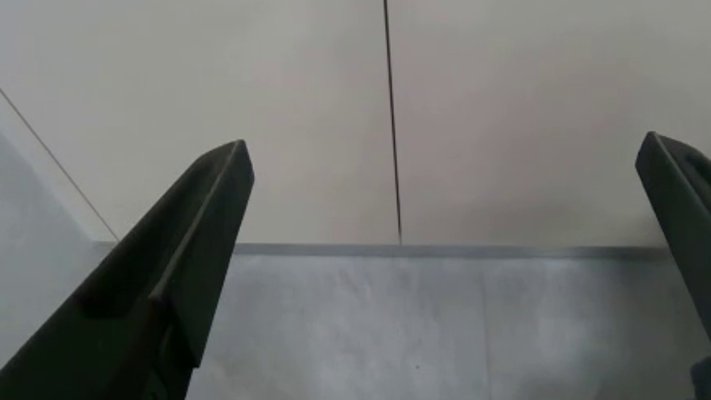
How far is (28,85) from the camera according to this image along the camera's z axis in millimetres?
502

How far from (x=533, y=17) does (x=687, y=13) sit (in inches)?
4.58

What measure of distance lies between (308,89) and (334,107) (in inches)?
1.13

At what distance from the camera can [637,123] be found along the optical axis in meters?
0.456

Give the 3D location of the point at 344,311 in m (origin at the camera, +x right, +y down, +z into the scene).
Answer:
(-0.014, 0.152, 0.738)

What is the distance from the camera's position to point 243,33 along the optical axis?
1.399 ft

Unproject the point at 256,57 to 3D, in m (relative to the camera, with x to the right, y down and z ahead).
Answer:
(-0.081, -0.118, 0.443)

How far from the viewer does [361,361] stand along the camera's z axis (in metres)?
0.709

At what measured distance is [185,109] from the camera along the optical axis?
50.1 cm

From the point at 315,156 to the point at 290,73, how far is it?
105 millimetres

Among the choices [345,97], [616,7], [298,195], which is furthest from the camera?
[298,195]

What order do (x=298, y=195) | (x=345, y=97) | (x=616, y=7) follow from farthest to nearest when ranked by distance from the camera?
(x=298, y=195) → (x=345, y=97) → (x=616, y=7)

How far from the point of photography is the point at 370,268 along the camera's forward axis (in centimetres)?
78.1

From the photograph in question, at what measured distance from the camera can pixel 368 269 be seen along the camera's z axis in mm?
779

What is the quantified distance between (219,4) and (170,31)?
0.173 ft

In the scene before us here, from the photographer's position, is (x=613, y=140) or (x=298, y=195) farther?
(x=298, y=195)

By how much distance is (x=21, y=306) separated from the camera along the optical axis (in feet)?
2.097

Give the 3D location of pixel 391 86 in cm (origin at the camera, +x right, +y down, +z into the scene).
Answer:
(3.1, -9.8, 45.4)

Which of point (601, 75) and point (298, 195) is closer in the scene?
point (601, 75)

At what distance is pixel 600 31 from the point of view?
38.9 centimetres

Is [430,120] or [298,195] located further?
[298,195]

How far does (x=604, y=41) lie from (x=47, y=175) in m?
0.613

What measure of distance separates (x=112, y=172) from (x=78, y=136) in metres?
0.056
